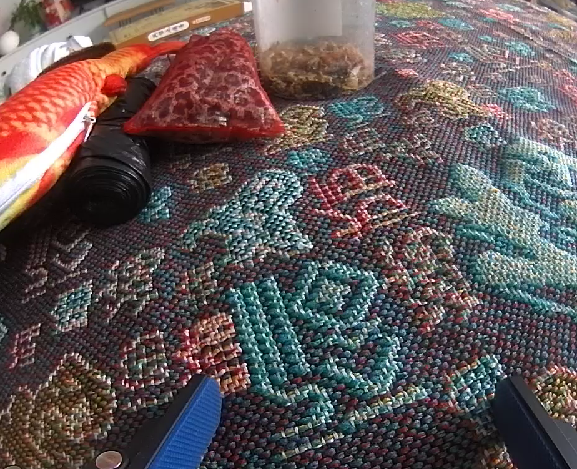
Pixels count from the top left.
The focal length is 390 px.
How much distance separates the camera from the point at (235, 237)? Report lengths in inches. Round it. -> Approximately 7 in
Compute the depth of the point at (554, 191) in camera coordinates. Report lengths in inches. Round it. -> Approximately 6 in
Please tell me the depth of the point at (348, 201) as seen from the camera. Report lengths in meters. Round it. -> Approximately 0.17 m
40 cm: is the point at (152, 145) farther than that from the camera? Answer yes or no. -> No
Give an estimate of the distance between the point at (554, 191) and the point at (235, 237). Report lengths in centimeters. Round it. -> Approximately 16 cm
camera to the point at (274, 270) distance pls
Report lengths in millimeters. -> Approximately 150 mm
